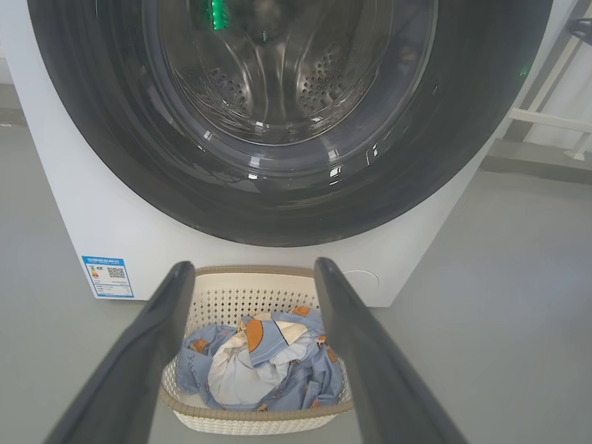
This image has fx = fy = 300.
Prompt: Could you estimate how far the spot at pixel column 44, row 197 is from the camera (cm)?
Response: 71.6 centimeters.

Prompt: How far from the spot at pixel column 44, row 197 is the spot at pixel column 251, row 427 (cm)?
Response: 75.6 centimeters.

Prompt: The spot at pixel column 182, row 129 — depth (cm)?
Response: 35.3 centimeters.

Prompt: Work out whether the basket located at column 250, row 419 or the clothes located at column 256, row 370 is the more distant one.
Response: The clothes.

